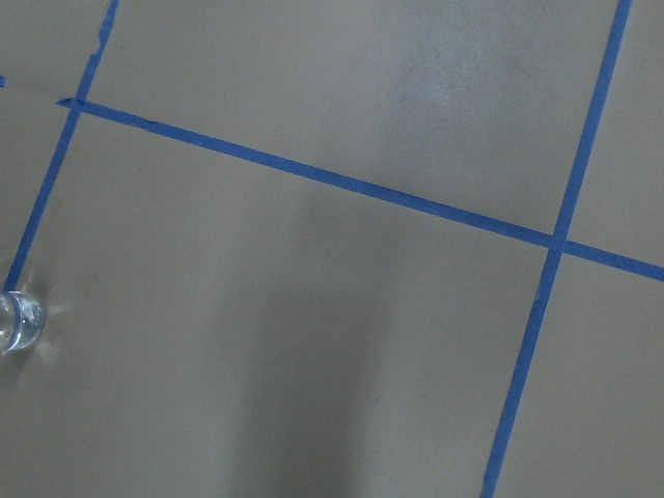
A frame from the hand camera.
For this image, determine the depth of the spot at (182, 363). 37.5 cm.
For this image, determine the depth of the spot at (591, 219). 36.1 cm.
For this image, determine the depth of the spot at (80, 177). 39.6 cm.
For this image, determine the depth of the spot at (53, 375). 38.2 cm.
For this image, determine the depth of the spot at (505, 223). 36.6 cm.
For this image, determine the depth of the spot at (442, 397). 35.7 cm.
